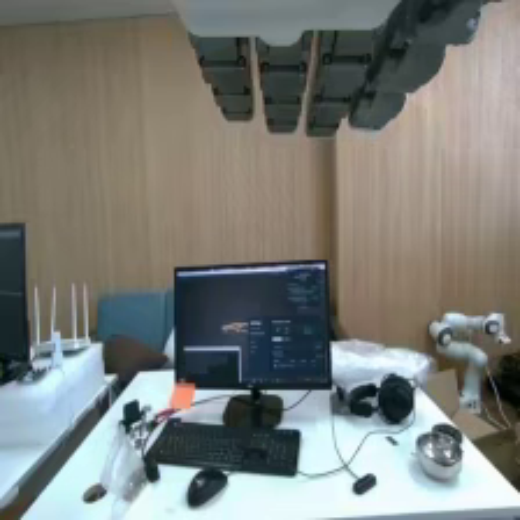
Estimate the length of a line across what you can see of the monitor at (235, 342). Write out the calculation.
Real span: about 51.9 cm
Opposite edges: (178, 346), (328, 338)
Span in the image = sqrt((328 - 178)^2 + (346 - 338)^2) = 150 px
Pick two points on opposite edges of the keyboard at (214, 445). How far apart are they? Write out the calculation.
Real span: about 43.1 cm
Opposite edges: (158, 440), (298, 454)
Span in the image = sqrt((298 - 158)^2 + (454 - 440)^2) = 141 px
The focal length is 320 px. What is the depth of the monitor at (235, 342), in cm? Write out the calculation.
Depth = focal length * real span / span in the image = 320 * 51.9 / 150 = 110.7 cm
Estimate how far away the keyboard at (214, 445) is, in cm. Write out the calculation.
Depth = focal length * real span / span in the image = 320 * 43.1 / 141 = 97.8 cm
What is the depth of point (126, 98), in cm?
270.6
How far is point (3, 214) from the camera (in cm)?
273.6
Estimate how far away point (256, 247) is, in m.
2.77
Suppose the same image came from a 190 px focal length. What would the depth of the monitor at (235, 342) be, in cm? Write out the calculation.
Depth = focal length * real span / span in the image = 190 * 51.9 / 150 = 65.7 cm
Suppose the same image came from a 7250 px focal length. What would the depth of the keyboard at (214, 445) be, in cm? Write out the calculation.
Depth = focal length * real span / span in the image = 7250 * 43.1 / 141 = 2216.1 cm
